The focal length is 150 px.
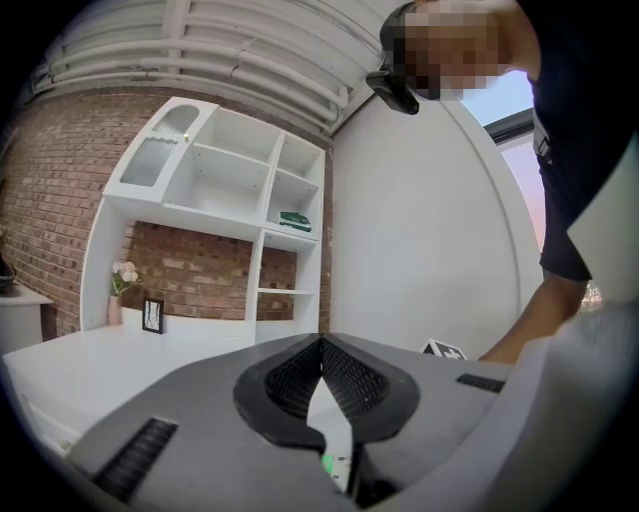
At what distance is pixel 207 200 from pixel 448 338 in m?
1.370

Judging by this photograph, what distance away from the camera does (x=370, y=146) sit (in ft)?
3.376

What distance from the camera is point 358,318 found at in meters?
0.901

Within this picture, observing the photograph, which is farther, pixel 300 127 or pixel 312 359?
pixel 300 127

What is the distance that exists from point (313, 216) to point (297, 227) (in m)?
0.162

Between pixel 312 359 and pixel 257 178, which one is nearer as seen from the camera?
pixel 312 359

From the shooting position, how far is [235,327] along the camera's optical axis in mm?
667

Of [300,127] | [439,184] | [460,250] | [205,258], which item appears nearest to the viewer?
[460,250]

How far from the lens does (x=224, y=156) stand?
1.882 ft

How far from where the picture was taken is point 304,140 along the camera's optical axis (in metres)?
0.838

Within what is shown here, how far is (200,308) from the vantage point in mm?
655

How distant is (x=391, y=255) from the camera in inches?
31.19

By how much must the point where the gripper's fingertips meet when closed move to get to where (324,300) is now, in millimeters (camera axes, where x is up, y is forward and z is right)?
(-284, 1013, 16)

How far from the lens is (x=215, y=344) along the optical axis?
23.20 inches

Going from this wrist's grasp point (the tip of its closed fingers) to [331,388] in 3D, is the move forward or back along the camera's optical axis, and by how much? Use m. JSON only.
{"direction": "back", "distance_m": 0.028}

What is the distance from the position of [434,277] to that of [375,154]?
95.3cm

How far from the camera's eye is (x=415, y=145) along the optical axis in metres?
0.716

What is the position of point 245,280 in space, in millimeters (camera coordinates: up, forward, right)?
(-141, 818, -447)

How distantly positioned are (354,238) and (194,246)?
3.293 ft

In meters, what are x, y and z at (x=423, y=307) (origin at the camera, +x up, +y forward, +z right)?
(-0.239, 0.607, 0.475)

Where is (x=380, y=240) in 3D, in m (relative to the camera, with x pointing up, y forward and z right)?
(0.095, 0.868, 0.354)

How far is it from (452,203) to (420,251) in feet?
0.909

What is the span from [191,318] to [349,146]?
1771mm

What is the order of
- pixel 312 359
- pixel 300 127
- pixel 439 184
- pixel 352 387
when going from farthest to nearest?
pixel 300 127 → pixel 439 184 → pixel 312 359 → pixel 352 387

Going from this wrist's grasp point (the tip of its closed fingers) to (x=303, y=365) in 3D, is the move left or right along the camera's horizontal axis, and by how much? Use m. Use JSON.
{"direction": "left", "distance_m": 0.019}

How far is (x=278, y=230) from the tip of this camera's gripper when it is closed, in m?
0.598

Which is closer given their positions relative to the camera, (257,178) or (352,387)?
(352,387)
